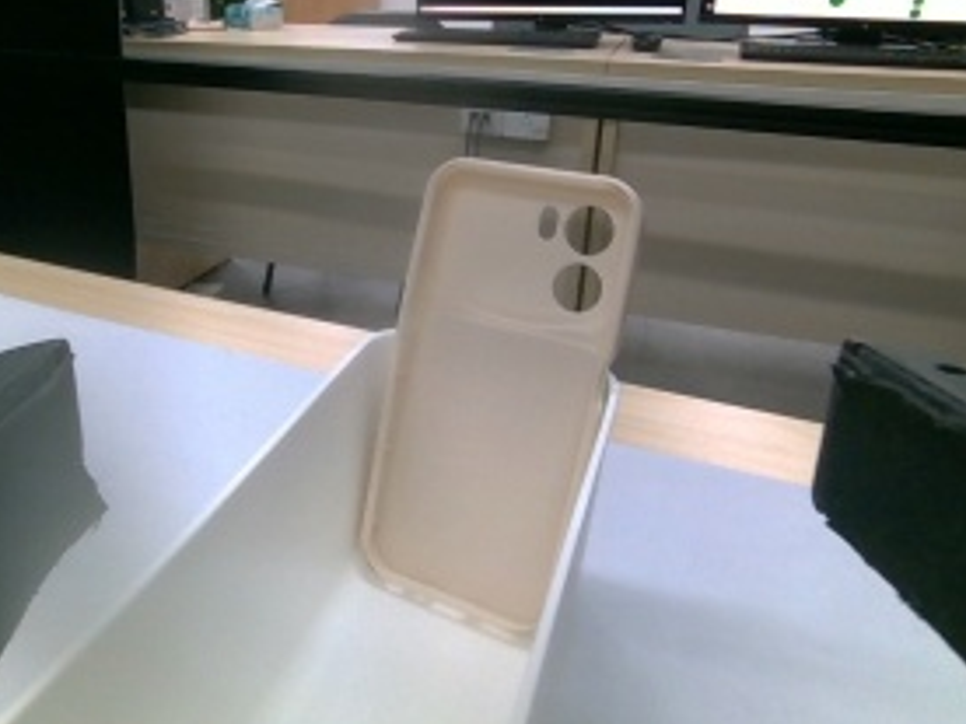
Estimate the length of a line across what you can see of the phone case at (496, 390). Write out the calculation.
Real size ~ 17.0 cm
Edges: (455, 610), (539, 170)
Size in the image = sqrt((539 - 455)**2 + (610 - 170)**2) = 448 px
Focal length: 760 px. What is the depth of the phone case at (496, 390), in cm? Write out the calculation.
Distance = focal length * real size / size in the image = 760 * 17.0 / 448 = 28.8 cm
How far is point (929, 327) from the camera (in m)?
1.337
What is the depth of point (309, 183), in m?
1.681
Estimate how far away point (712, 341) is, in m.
1.776
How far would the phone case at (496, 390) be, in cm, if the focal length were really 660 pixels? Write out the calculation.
Distance = focal length * real size / size in the image = 660 * 17.0 / 448 = 25.0 cm
